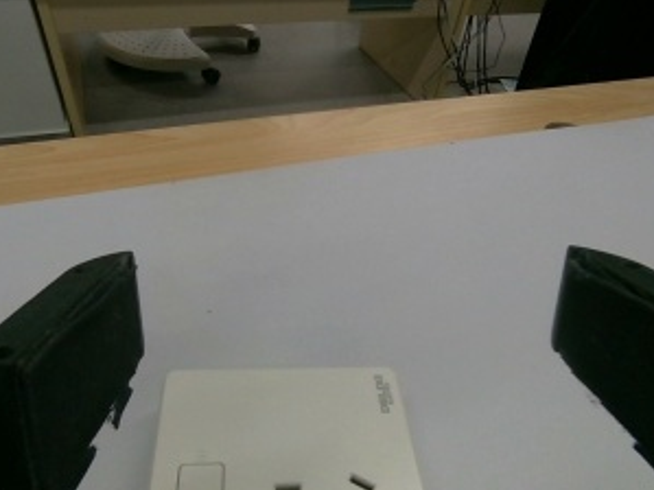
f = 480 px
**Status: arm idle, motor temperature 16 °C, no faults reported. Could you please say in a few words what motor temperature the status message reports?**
16 °C

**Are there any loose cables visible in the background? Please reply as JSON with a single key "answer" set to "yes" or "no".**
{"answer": "yes"}

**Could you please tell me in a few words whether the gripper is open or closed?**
It is open.

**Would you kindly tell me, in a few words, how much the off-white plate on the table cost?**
Can't tell from the photo.

**Checking: how far is the white power strip at <289, 438> from my camera right now? Write numbers in words.**
Sixteen centimetres.

**Need depth of the spot at <33, 265> from the camera. Write numbers in words.**
Twenty-two centimetres.

